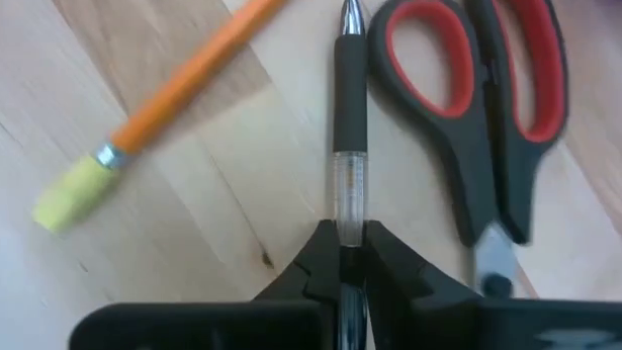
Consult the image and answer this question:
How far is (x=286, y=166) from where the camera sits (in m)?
0.109

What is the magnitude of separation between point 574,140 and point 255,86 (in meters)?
0.123

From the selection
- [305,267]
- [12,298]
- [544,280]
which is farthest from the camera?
[544,280]

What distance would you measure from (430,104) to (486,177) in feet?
0.103

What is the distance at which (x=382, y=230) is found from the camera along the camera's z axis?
0.096 meters

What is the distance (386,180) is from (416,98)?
2.9 cm

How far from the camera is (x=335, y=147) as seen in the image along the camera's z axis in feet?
0.340

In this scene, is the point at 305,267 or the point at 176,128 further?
the point at 176,128

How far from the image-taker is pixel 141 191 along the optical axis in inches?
4.03

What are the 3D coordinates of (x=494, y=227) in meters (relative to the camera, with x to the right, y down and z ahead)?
(0.063, 0.018, 0.111)

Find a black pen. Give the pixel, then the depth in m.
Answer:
(350, 146), 0.101 m

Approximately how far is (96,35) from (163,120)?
34mm

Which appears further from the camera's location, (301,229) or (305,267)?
(301,229)

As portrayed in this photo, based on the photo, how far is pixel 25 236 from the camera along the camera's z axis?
0.098 m

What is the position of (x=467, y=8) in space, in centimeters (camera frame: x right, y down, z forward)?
(5.7, -6.0, 11.7)

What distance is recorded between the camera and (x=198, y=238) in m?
0.104

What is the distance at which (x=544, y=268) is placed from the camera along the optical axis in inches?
4.74

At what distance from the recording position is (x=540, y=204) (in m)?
0.121
